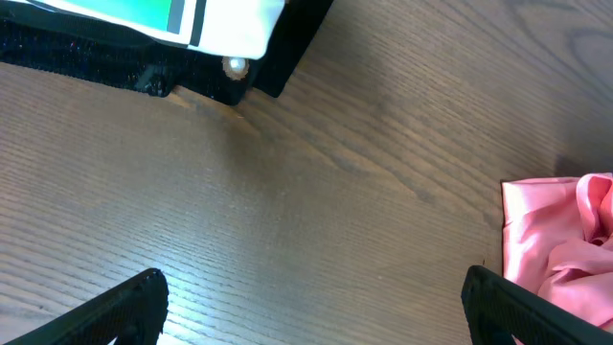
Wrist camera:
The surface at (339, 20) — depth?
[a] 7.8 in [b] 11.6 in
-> b
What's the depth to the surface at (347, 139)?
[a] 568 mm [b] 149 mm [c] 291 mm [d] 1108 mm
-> c
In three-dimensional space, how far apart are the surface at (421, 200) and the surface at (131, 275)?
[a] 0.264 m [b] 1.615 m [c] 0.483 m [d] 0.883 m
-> a
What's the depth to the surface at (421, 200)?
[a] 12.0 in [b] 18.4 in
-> a
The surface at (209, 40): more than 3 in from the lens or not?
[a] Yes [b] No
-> a
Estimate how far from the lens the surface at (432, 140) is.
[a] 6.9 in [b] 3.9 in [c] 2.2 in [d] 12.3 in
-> d
